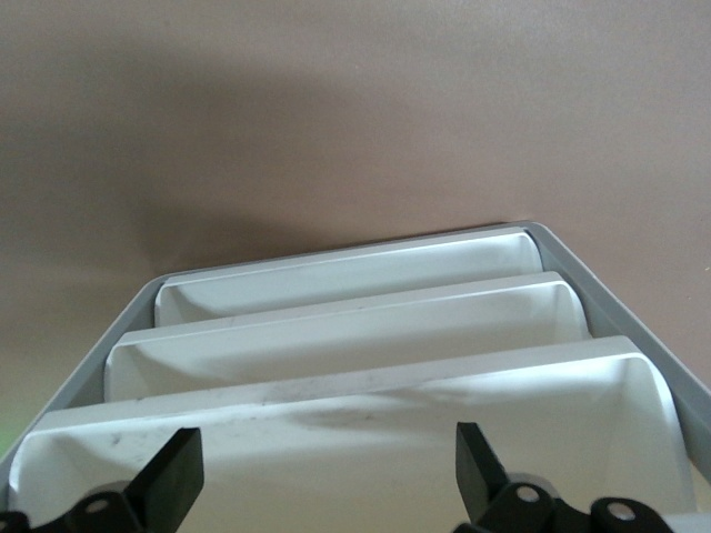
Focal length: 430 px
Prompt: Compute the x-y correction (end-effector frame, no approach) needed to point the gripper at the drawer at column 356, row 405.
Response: 0.9 cm right / 0.8 cm up.

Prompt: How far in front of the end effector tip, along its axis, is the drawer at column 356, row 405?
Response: 0.7 cm.

